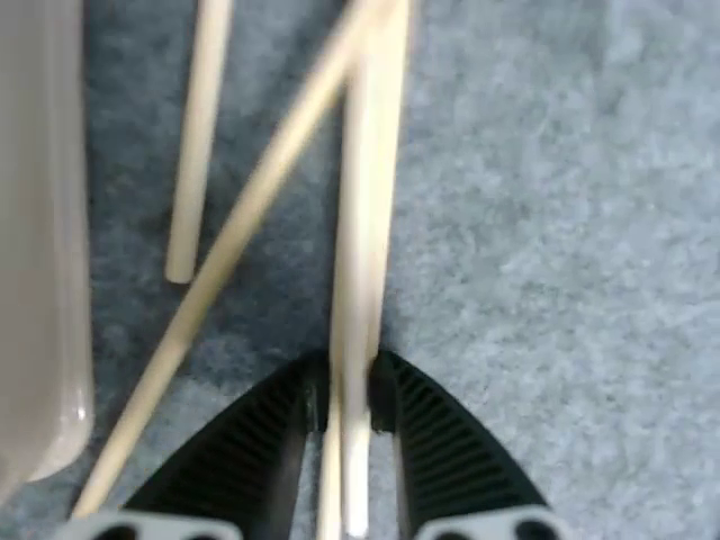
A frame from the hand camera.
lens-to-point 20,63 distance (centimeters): 11.1
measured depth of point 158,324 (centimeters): 13.0
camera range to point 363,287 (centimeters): 11.6
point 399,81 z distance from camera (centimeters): 11.7
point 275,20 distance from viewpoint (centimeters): 11.5
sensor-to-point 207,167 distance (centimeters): 12.0
